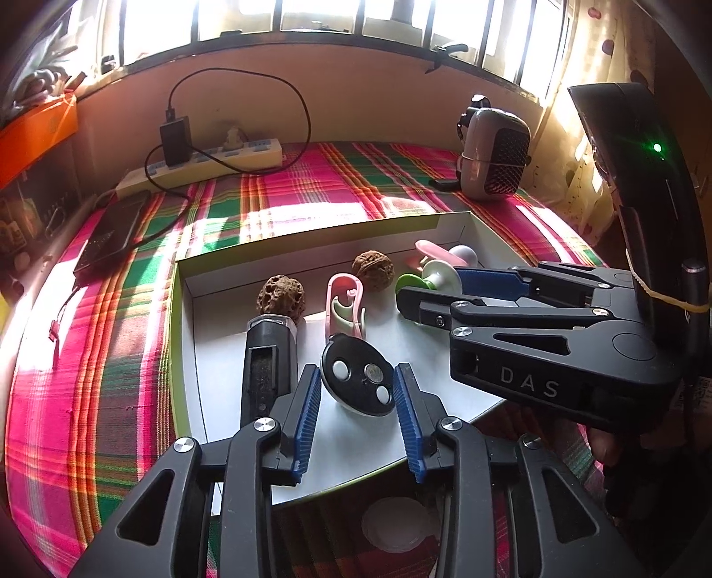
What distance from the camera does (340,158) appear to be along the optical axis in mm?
381

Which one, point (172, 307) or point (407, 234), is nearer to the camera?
point (172, 307)

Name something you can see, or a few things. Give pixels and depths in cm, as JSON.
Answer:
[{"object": "black disc", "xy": [358, 376], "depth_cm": 12.3}]

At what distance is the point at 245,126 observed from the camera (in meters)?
0.371

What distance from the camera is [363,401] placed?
0.117 meters

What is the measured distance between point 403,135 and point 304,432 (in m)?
0.562

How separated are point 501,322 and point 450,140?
1.878 feet

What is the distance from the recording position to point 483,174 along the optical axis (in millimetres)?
293

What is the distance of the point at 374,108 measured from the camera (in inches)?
16.47

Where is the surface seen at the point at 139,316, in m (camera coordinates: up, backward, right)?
(-0.010, -0.156, -0.159)

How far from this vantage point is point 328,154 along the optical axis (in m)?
0.394

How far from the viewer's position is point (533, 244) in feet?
0.919

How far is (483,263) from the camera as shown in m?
0.227

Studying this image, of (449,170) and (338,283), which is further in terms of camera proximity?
(449,170)

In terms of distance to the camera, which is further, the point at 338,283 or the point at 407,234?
the point at 407,234

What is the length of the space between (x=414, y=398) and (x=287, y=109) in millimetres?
483

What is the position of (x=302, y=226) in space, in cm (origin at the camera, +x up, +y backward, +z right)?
(6.8, -23.6, -4.8)

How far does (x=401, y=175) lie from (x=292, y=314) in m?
0.296
